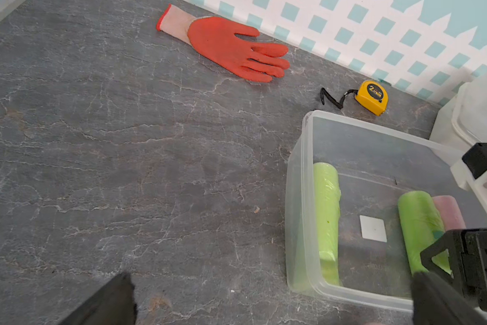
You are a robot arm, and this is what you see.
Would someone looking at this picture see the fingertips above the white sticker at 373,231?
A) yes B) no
B
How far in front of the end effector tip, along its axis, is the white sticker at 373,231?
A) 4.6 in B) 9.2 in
B
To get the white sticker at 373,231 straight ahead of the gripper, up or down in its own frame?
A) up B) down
B
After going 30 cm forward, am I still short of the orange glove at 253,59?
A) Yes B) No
A
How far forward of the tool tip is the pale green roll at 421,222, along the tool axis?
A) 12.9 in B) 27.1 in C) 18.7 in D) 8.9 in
D
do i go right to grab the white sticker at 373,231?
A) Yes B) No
A
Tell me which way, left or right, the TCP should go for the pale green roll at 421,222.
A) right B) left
A
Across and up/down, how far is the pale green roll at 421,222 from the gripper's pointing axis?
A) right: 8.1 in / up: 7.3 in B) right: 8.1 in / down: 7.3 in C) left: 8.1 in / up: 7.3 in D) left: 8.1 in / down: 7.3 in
B
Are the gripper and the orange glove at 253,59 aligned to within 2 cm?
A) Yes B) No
B
